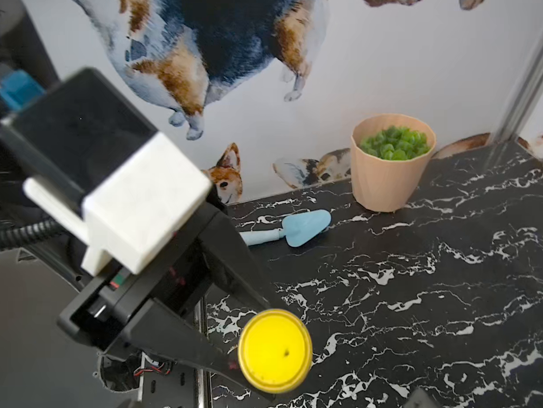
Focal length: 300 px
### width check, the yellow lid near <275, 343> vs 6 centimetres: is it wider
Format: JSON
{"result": false}

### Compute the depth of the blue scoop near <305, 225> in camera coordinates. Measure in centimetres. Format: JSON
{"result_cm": 53.9}

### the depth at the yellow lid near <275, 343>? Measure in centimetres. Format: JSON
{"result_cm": 13.1}

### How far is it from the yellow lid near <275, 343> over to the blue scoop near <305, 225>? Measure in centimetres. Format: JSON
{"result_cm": 41.7}

